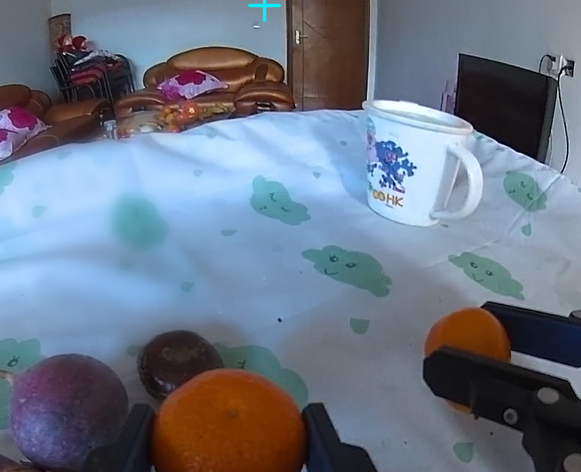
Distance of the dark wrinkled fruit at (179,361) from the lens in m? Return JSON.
{"result_m": 0.153}
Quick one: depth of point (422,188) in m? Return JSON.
{"result_m": 0.315}
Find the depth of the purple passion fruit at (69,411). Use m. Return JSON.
{"result_m": 0.103}
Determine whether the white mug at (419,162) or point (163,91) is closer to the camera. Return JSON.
{"result": "white mug at (419,162)"}
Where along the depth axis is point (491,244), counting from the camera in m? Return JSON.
{"result_m": 0.318}
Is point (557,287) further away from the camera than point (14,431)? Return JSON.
{"result": true}
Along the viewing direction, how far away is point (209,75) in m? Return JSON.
{"result_m": 3.246}
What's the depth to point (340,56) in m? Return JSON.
{"result_m": 3.970}
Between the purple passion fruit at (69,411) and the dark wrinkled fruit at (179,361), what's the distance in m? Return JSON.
{"result_m": 0.057}
